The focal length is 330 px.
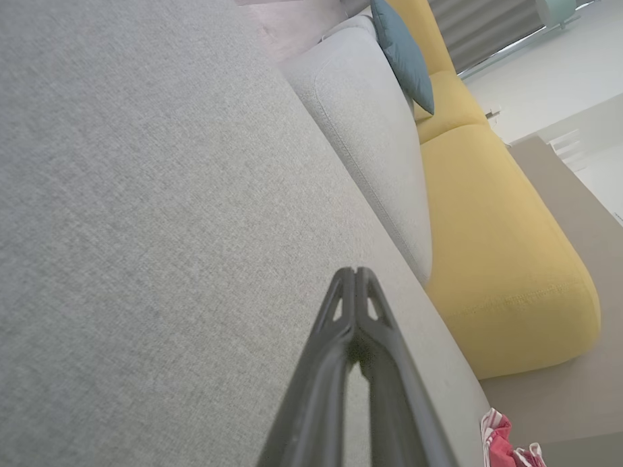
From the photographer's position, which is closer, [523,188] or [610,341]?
[610,341]

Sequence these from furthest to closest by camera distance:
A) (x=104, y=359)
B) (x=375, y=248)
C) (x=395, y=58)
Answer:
(x=395, y=58)
(x=375, y=248)
(x=104, y=359)

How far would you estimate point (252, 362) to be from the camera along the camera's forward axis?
18.7 cm

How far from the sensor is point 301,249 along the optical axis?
0.856 feet

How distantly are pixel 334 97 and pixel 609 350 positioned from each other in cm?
91.6

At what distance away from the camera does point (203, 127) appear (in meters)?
0.23

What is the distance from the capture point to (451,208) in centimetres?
104.0

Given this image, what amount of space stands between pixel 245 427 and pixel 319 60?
720 millimetres

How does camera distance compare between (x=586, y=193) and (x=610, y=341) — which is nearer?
(x=610, y=341)

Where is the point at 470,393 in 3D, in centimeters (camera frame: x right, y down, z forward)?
(26.8, 27.1, 51.4)

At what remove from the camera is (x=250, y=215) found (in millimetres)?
229

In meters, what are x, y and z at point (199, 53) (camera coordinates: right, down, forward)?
(-0.082, -0.134, 0.261)

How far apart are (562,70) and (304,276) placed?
268.8cm

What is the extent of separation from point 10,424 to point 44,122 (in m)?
0.12

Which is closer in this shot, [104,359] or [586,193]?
[104,359]

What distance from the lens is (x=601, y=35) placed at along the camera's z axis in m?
2.09

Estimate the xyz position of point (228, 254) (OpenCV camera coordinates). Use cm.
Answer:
(-4.8, 1.3, 20.1)

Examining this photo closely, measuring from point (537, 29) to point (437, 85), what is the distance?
1761mm

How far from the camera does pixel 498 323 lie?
709 millimetres

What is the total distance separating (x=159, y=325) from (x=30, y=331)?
0.05 m

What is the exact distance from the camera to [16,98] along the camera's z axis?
14.6 cm

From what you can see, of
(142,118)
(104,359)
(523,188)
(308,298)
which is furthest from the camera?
(523,188)

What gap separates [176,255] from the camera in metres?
0.17
